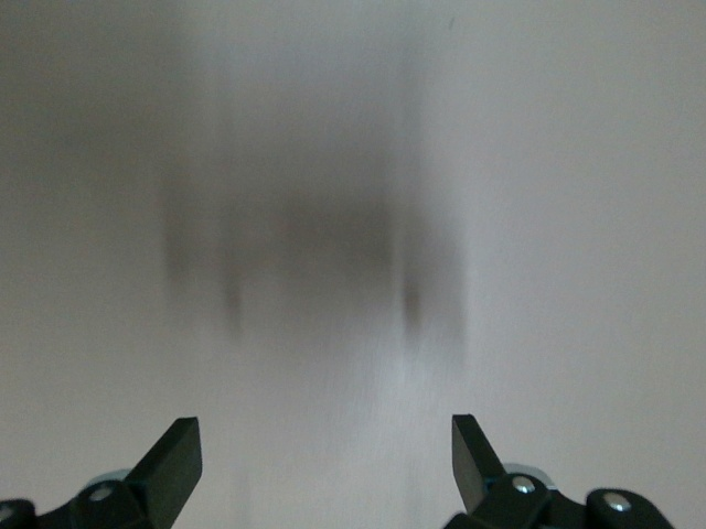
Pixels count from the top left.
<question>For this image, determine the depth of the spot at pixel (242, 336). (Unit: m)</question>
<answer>0.226 m</answer>
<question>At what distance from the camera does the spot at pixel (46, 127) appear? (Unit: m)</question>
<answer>0.219 m</answer>
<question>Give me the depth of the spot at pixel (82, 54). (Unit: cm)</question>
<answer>21.6 cm</answer>
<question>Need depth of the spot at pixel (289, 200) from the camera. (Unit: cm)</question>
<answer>22.0 cm</answer>
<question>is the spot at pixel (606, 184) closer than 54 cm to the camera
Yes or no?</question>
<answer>yes</answer>
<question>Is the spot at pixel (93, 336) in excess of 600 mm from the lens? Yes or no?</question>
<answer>no</answer>
